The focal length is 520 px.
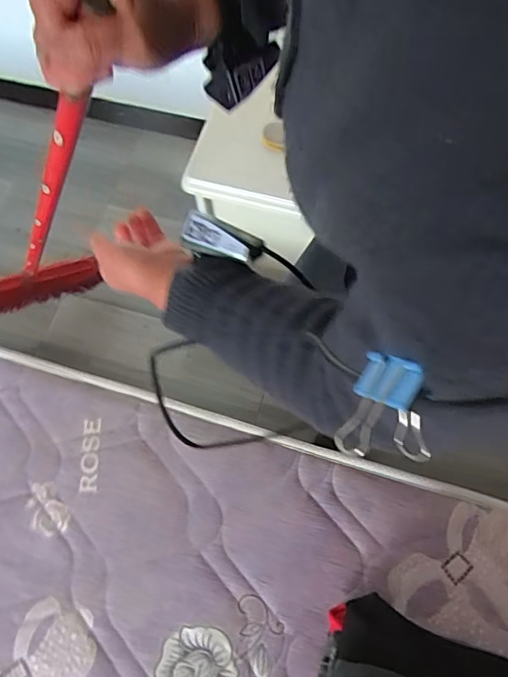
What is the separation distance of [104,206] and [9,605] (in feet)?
3.621

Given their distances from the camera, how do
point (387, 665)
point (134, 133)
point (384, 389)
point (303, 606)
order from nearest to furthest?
point (384, 389) → point (387, 665) → point (303, 606) → point (134, 133)

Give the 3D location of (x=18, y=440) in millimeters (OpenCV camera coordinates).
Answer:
(-357, 155, 785)

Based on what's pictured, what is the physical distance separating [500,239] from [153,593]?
713 millimetres

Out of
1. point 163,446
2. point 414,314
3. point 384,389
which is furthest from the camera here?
point 163,446

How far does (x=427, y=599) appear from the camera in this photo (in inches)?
26.67

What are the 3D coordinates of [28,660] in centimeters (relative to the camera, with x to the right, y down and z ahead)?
(-29.3, 41.9, 67.3)

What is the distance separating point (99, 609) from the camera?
0.694m

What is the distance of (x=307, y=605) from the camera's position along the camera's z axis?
68.4 centimetres

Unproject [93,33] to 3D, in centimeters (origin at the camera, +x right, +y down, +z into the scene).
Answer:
(-9.5, -17.9, 30.4)

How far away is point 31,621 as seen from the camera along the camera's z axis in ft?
2.262

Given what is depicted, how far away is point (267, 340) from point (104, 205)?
50.92 inches

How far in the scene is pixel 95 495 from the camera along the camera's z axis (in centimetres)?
74.6

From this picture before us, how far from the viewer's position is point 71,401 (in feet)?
2.672

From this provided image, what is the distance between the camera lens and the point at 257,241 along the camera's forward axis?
442 mm

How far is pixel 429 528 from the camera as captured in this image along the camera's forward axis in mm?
707

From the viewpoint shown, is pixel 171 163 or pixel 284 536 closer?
pixel 284 536

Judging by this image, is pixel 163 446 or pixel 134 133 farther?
pixel 134 133

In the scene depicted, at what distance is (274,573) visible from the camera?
27.57 inches

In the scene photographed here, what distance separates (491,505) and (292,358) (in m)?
0.527

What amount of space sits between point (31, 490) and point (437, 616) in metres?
0.588

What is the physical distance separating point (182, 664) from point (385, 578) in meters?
0.288

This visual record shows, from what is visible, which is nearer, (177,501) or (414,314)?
(414,314)
